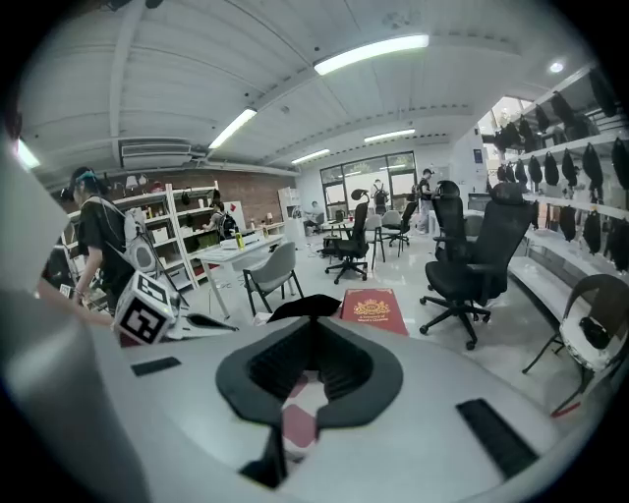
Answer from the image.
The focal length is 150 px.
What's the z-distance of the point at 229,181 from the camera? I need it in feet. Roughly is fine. roughly 12 feet
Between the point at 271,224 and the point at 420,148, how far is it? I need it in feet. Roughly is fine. roughly 17 feet
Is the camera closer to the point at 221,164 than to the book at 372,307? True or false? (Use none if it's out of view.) false
